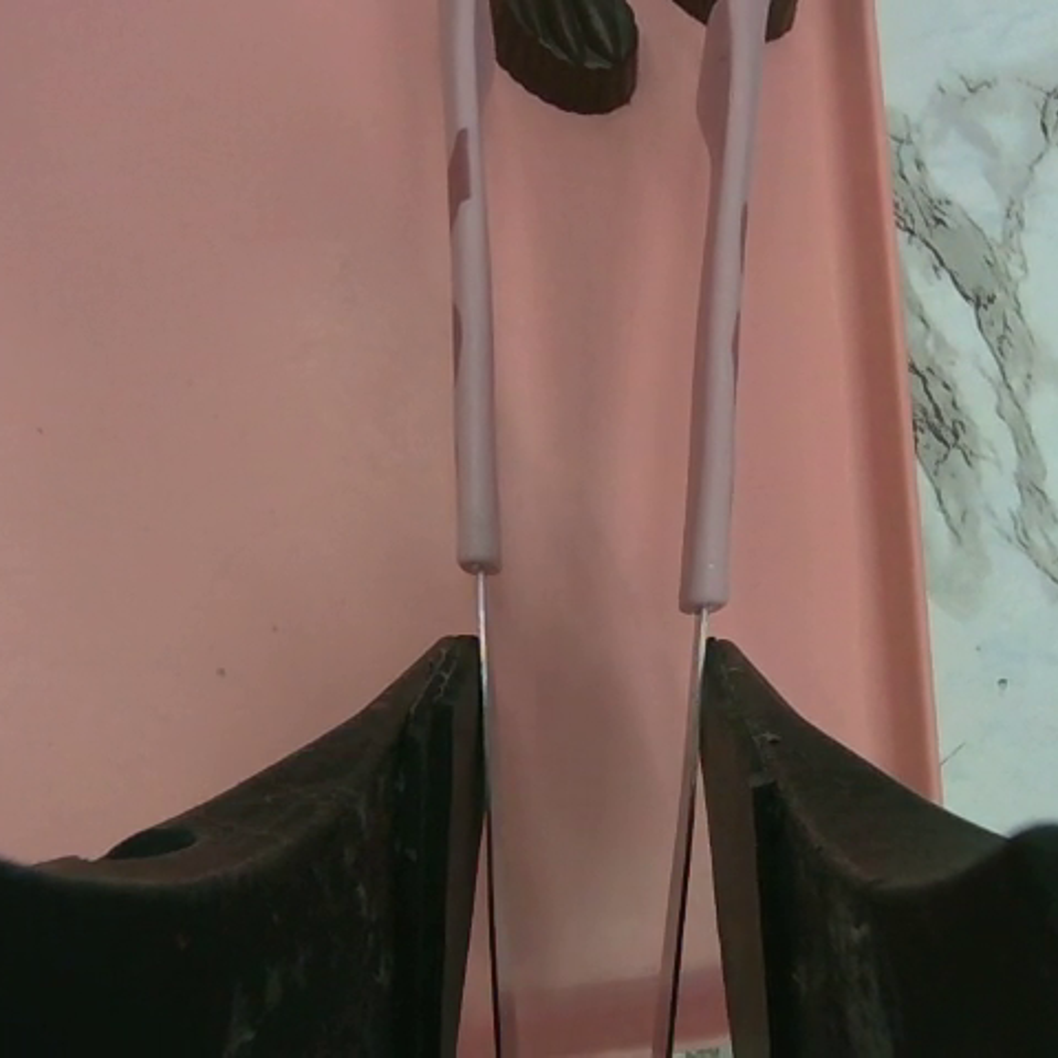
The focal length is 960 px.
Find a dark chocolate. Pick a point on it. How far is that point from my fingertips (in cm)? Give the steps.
Where the fingertips would meet: at (593, 656), depth ≈ 14.9 cm
Dark chocolate: at (571, 71), depth ≈ 18.9 cm
Ahead = object depth - fingertip depth = 18.9 - 14.9 = 4.0 cm
Right of the fingertips ≈ -0.6 cm
Down from the fingertips ≈ -11.1 cm
Total distance = √(ahead² + right² + down²) = √(4.0² + (-0.6)² + (-11.1)²) = 11.8 cm
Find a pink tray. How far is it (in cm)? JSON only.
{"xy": [73, 380], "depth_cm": 17.8}
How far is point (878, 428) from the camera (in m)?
0.198
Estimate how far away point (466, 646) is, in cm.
13.6
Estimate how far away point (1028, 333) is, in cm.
21.4
